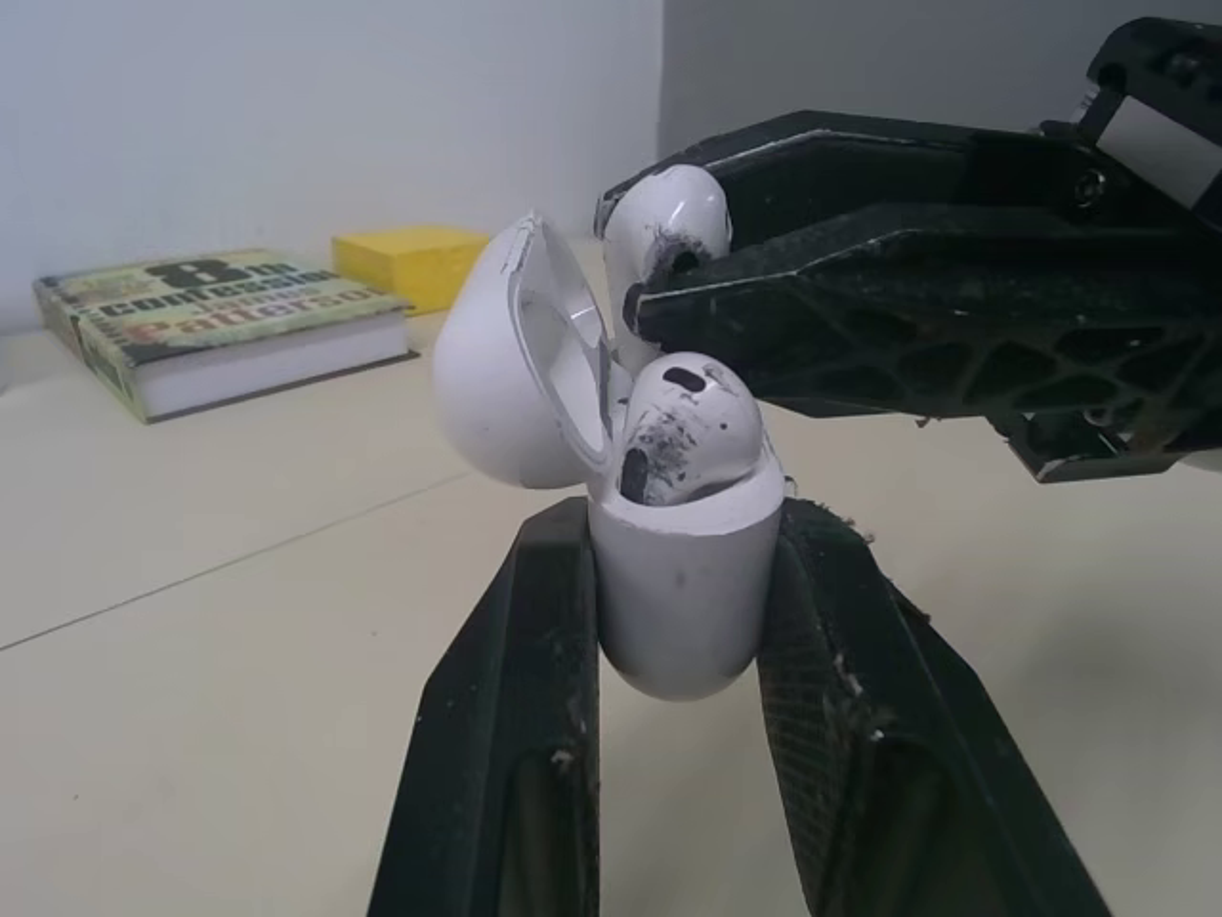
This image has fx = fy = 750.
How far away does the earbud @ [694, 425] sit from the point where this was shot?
0.071m
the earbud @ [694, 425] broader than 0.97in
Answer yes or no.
no
